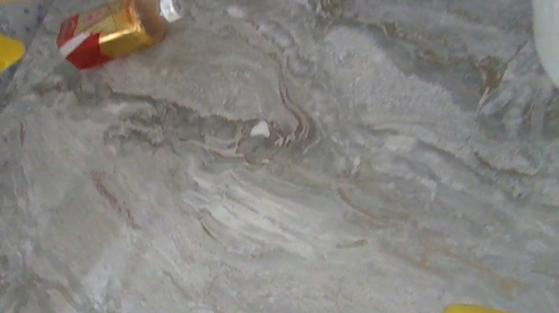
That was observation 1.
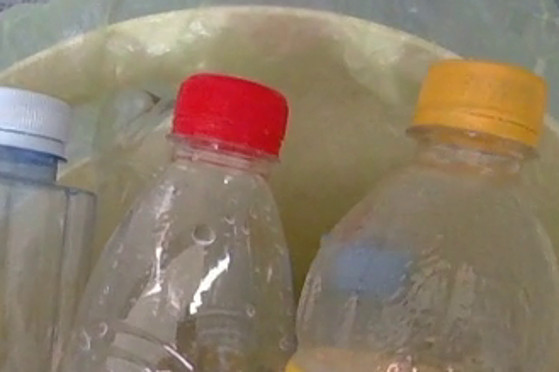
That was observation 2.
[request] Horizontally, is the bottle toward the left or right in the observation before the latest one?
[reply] Left.
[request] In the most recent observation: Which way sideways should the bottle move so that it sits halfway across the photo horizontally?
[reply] Left.
